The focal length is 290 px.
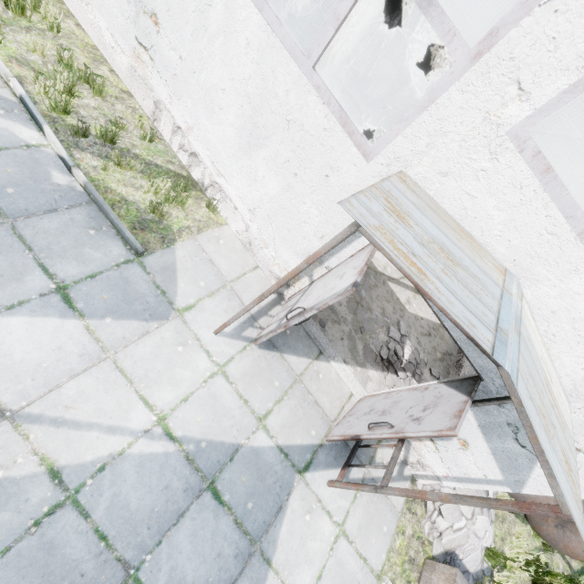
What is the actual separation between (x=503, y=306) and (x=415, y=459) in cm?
411

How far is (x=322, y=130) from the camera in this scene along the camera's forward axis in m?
3.67

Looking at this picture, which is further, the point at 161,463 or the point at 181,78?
the point at 181,78

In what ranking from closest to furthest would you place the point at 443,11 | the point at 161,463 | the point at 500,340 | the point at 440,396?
the point at 500,340 < the point at 443,11 < the point at 161,463 < the point at 440,396

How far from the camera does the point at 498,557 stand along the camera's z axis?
228 inches

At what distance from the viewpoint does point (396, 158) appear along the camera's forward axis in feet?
10.9

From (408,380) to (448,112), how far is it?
5.34 metres

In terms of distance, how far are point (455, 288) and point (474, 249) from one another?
95 centimetres

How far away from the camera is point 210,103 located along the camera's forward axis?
446 cm

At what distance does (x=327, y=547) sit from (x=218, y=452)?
2.14m

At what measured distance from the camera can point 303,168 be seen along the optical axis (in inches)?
159

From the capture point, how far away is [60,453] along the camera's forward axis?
2.97 metres

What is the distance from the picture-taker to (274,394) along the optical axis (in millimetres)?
4613

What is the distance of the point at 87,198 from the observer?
414cm

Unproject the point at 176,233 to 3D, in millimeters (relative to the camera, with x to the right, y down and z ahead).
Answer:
(-1879, -958, 4754)

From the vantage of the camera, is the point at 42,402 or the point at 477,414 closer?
the point at 42,402

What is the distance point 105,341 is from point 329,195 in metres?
3.44

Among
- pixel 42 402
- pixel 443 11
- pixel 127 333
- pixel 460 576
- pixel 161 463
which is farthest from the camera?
pixel 460 576

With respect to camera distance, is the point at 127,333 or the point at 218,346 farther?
the point at 218,346

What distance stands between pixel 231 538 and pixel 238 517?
8.3 inches

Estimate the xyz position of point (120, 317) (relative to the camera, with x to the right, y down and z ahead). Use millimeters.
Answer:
(-2220, 326, 3789)

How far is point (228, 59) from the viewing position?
397 centimetres

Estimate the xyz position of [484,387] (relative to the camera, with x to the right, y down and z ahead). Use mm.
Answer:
(2619, 1294, 3963)
